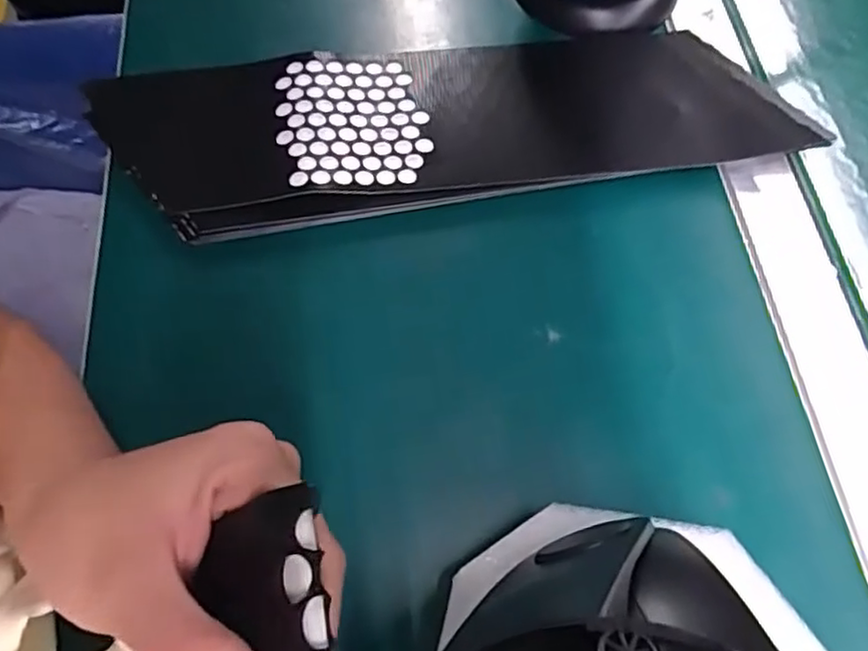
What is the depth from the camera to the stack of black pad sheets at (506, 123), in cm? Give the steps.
Edge pixels: (121, 166), (761, 81)
Actual span parallel to the image plane ~ 37.0 cm
Span in pixels = sqrt((761 - 121)**2 + (166 - 81)**2) = 646 px
Focal length ~ 640 px
Depth = focal length * actual span / span in pixels = 640 * 37.0 / 646 = 36.7 cm
